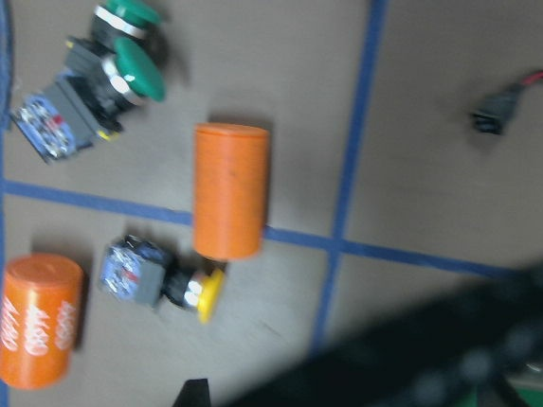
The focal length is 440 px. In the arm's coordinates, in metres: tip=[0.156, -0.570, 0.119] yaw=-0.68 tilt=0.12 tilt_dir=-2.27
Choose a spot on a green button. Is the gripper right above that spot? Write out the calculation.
Green button: pixel (135, 66)
Where the gripper would land: (324, 257)
Error right in the image: about -0.106 m
Error up in the image: about 0.126 m
Image right, in the arm's axes = (cos(yaw), sin(yaw)) = (cos(-0.68), sin(-0.68)) = (0.778, -0.629)
Image up, in the arm's axes = (-sin(yaw), cos(yaw)) = (0.629, 0.778)
Move = error right * image right + error up * image up = -0.106 * (0.778, -0.629) + 0.126 * (0.629, 0.778) = (-0.003, 0.165) m
New position = tip + move = (0.156, -0.570) + (-0.003, 0.165) = (0.153, -0.405) m
Distance to move = sqrt((-0.003)^2 + 0.165^2) = 0.165 m
Lined up (within 0.02 m)? 0.165 >= 0.02, so no
